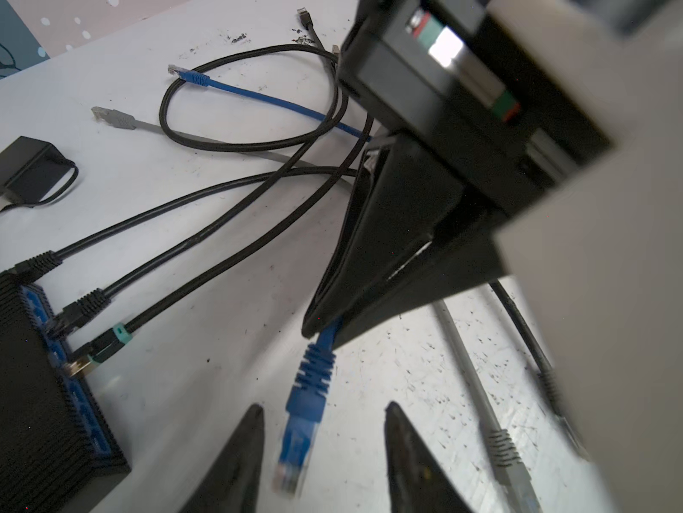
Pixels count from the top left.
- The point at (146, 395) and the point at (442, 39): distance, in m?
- ~0.210 m.
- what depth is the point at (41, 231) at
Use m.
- ~0.212 m.
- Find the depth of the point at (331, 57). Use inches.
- ~13.5 in.
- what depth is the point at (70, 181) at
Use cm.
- ~22.3 cm.
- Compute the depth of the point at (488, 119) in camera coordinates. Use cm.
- ~7.1 cm.
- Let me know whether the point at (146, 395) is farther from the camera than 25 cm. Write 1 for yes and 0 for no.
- 0
